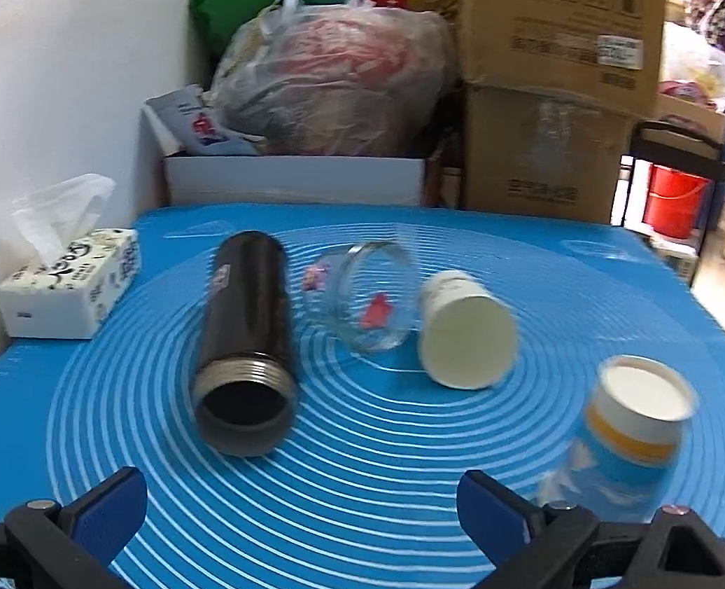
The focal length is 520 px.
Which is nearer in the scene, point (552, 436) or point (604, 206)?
point (552, 436)

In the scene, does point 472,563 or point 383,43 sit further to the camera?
point 383,43

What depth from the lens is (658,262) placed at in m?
0.599

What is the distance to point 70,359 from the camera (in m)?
0.367

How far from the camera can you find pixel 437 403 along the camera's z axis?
0.343m

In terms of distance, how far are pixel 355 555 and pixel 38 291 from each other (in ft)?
1.057

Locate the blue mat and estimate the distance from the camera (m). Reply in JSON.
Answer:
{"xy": [24, 426], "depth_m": 0.294}

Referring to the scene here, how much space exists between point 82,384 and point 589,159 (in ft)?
2.333

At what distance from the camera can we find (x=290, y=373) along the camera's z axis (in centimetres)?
28.5

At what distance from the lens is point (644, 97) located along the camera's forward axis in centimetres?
58.1

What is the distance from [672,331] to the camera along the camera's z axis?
1.452 feet

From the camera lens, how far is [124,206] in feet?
2.082

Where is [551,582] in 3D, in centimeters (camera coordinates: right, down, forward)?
(3.1, 4.3, 6.8)

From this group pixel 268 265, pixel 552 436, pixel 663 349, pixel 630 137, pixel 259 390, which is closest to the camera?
pixel 259 390

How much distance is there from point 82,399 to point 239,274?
0.145 meters

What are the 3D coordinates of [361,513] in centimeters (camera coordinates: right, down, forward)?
(0.1, 11.4, 25.7)

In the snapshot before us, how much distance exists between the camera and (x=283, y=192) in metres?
0.707

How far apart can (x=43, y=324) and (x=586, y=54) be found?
670 mm
